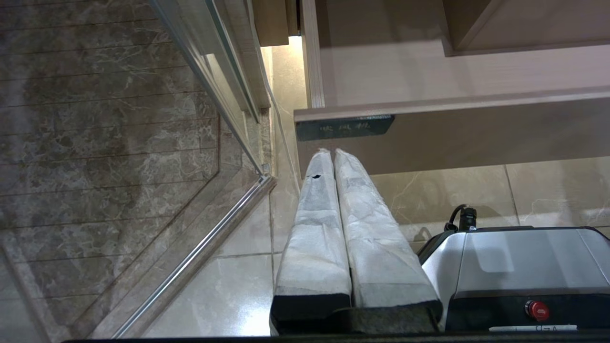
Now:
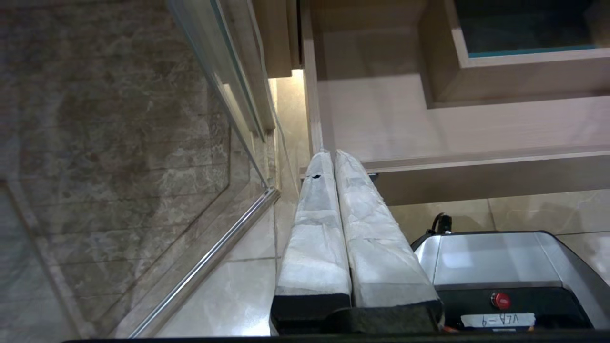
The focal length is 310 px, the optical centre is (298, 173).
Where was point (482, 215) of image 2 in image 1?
[504, 204]
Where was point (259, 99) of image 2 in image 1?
[251, 74]
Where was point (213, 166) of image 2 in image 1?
[200, 151]
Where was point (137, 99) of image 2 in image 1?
[114, 74]
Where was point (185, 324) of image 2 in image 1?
[171, 327]
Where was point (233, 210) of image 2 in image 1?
[223, 200]
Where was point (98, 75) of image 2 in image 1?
[69, 47]
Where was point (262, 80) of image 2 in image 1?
[254, 50]
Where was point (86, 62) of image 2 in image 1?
[55, 32]
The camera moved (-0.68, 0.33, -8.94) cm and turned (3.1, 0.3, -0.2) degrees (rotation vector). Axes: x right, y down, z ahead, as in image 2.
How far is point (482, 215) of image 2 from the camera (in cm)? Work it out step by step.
Match in image 1: (504, 204)
Lens distortion: small
Corrected for the turn = (504, 204) rotated by (-3.1, -0.3, 0.2) degrees = (503, 222)
Disparity in x = 503 − 482 = 21 px
Pixels from centre = 503 − 298 = 205 px
Depth = (focal length × move right − pixels from centre × move ahead) / disparity = (310 × (-0.68) − 205 × (-8.94)) / 21 = (-210.8 − (-1832.7)) / 21 = 1621.9 / 21 = 77.2 cm
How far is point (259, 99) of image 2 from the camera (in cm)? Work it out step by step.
Match in image 1: (251, 74)
Lens distortion: small
Corrected for the turn = (251, 74) rotated by (-3.1, -0.3, 0.2) degrees = (250, 92)
Disparity in x = 250 − 259 = -9 px, too small to triangulate
Estimated depth ≈ 65.3 cm
